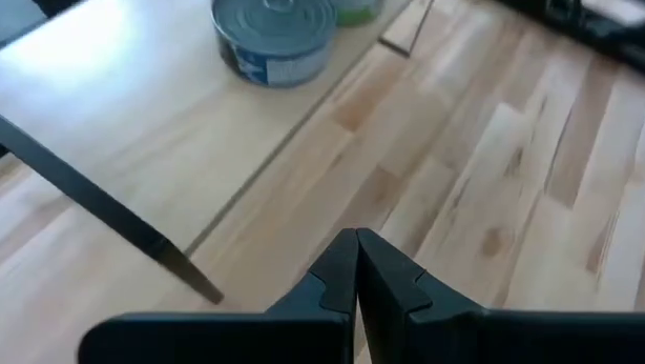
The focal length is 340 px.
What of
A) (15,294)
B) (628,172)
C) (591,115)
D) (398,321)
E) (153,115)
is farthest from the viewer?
(591,115)

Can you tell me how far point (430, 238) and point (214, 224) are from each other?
24.3cm

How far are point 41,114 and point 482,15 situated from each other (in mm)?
594

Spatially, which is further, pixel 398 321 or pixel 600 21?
pixel 600 21

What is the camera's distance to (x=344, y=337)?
0.036 m

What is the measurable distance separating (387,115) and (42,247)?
15.44 inches

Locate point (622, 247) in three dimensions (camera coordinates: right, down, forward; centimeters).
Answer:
(34.5, 7.5, 38.1)

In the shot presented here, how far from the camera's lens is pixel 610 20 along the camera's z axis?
529mm

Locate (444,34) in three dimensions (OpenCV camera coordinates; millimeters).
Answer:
(187, -225, 516)

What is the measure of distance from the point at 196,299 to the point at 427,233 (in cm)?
24.1

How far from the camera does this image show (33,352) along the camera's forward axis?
0.283 m

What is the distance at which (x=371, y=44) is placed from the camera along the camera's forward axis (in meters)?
0.284

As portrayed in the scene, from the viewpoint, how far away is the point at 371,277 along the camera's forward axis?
8.1 cm

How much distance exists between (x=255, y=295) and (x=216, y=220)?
143 mm

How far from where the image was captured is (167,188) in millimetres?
204

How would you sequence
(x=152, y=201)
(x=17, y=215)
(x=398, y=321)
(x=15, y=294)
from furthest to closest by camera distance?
(x=17, y=215) → (x=15, y=294) → (x=152, y=201) → (x=398, y=321)

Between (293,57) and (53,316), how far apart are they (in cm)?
30.2

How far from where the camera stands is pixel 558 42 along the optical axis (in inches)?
21.11

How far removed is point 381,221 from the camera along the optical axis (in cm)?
36.7

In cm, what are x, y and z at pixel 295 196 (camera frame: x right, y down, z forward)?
(-2.9, 1.5, 37.0)

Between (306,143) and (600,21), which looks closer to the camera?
(306,143)

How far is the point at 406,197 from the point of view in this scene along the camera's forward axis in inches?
15.06

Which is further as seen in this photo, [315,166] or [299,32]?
[315,166]
